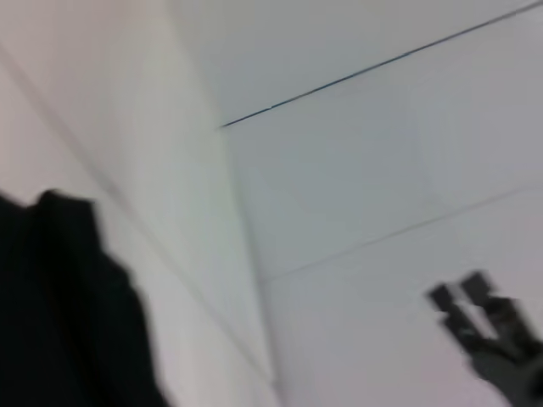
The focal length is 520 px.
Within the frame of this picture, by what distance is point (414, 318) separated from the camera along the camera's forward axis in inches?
30.24

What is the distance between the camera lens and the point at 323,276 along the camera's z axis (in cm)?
84.6

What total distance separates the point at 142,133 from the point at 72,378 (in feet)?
0.977

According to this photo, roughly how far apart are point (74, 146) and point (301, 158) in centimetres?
67.6

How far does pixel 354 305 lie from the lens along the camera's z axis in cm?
80.4

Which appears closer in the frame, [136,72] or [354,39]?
[136,72]

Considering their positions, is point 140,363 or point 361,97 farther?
point 361,97

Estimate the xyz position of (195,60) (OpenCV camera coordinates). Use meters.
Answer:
(-0.130, -0.271, 0.959)

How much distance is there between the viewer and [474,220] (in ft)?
2.715

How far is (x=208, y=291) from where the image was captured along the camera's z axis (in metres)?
0.563

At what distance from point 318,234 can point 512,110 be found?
40.8 centimetres

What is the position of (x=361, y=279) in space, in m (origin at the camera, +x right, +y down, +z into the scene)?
(0.152, 0.116, 0.825)

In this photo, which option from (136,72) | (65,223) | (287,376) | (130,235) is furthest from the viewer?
(287,376)

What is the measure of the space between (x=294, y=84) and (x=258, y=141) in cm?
13.8

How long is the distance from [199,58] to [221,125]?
142 millimetres

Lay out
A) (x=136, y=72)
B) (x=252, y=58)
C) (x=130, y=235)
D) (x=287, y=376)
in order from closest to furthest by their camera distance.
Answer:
(x=130, y=235) → (x=136, y=72) → (x=287, y=376) → (x=252, y=58)

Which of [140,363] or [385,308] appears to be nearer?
[140,363]

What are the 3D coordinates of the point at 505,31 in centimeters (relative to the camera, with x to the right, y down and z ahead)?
(46.7, -34.2, 101.9)

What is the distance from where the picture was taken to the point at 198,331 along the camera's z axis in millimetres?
483

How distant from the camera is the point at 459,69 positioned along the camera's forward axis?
1002 mm

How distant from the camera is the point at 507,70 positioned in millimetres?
970

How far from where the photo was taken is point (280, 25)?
94.9cm

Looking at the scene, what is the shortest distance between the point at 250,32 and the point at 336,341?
0.563 metres
